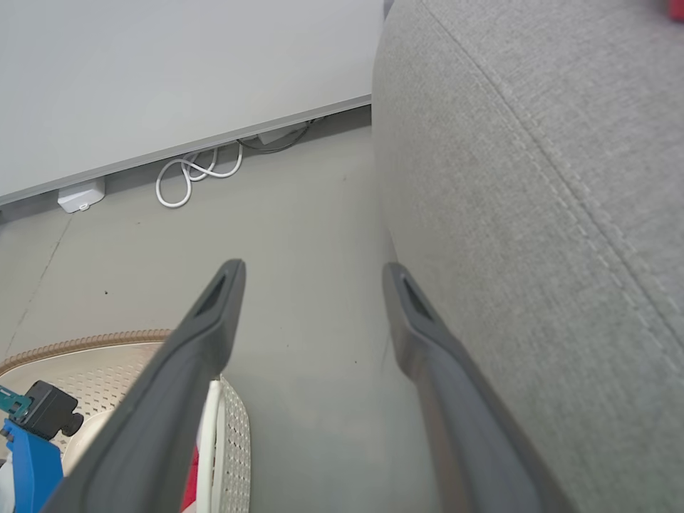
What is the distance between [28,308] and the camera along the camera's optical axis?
58.1cm

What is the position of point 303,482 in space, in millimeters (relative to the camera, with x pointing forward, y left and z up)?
(378, 43, -250)

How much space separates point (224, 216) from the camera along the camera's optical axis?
2.133ft

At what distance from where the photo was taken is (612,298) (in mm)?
113

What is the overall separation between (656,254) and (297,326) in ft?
1.40

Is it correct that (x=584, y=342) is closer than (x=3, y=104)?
Yes

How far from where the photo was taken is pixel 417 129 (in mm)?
236

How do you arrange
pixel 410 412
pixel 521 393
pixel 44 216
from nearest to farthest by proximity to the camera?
1. pixel 521 393
2. pixel 410 412
3. pixel 44 216

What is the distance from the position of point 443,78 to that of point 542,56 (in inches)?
2.35

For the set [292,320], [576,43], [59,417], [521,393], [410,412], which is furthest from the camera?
[292,320]

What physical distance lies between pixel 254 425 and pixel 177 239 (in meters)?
0.38

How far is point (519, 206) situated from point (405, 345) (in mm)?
96

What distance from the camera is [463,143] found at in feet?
0.61

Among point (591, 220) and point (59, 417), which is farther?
point (59, 417)

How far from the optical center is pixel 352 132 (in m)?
0.75

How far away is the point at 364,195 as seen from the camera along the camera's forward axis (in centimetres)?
63.0

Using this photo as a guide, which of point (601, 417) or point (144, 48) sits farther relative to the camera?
point (144, 48)

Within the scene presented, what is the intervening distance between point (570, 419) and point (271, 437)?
370 mm

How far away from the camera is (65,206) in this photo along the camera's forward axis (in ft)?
2.37

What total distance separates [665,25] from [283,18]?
1.782ft

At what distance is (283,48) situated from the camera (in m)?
0.58

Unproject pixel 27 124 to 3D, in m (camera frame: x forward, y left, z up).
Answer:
(0.581, 0.582, 0.245)

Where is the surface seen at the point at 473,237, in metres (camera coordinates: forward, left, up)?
(0.172, -0.063, 0.009)
